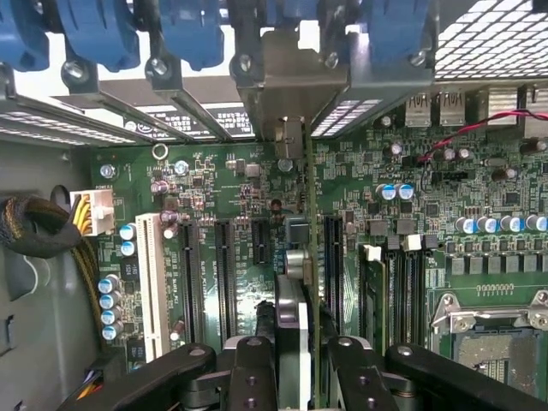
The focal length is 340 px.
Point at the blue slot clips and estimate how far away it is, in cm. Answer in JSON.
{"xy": [184, 34], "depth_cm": 6.8}
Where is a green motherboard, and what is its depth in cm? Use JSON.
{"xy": [231, 197], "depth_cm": 19.1}
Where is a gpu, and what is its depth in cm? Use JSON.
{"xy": [293, 317], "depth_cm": 11.8}
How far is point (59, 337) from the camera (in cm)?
16.8
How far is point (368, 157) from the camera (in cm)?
18.9
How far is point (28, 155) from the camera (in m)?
0.151
